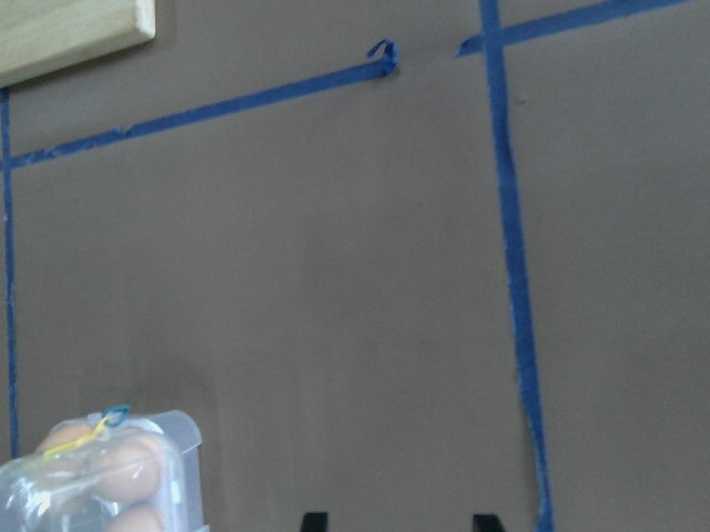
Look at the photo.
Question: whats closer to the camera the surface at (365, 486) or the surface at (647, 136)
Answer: surface at (647, 136)

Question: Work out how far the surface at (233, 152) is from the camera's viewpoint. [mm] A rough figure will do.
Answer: 341

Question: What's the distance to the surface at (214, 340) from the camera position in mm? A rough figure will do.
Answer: 342

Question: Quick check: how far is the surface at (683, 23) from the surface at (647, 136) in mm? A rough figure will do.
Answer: 56

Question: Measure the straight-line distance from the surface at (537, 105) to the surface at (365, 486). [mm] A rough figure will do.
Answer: 232

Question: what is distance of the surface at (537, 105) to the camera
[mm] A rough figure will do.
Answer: 270

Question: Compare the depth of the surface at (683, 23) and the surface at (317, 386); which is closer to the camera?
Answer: surface at (683, 23)

